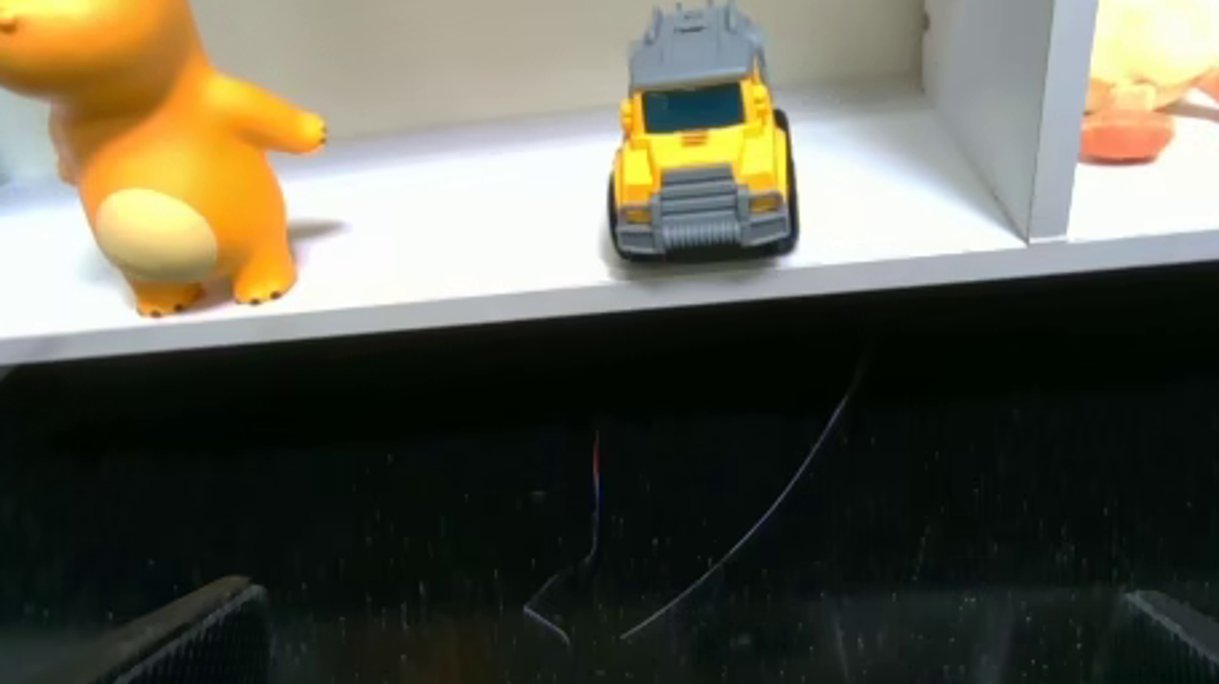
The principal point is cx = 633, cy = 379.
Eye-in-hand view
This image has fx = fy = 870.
- camera frame is x right, y down, z forward. where is the plush duck, in inches?
= (7.4, -5.3, 12.1)
- What translation vector, in inches, points from the camera to the yellow truck? Axes: x right, y down, z forward.
= (0.8, -3.0, 10.6)
